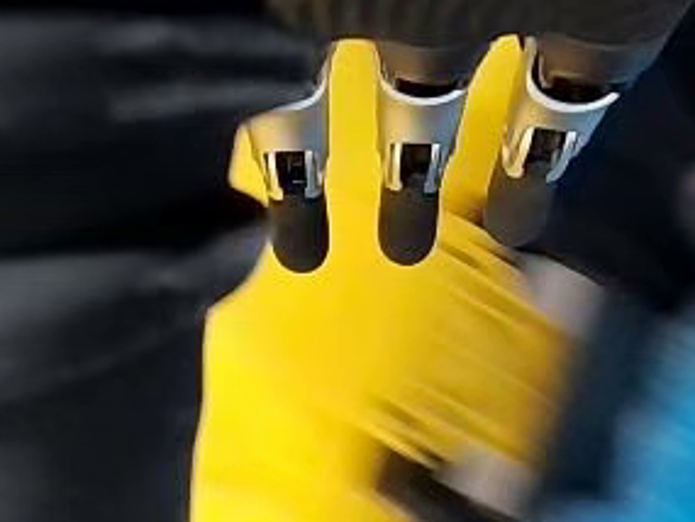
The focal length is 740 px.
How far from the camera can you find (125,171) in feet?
0.178

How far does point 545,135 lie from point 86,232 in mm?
106

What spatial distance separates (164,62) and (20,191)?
13 mm

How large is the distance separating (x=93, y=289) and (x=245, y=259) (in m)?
0.013

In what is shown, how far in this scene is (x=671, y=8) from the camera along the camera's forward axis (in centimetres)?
7.8

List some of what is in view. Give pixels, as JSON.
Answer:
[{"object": "yellow lid", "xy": [393, 362]}]

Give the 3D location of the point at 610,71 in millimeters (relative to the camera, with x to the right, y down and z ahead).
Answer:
(40, -28, 111)

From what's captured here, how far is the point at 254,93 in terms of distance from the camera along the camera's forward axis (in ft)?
0.203

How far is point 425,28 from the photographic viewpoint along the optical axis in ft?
0.247

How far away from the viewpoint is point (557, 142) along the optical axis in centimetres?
14.2

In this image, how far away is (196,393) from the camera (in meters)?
0.068

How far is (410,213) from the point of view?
17.3 cm

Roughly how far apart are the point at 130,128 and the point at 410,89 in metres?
0.089

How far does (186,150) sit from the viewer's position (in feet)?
0.189

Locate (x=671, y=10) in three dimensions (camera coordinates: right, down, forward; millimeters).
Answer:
(35, -27, 79)
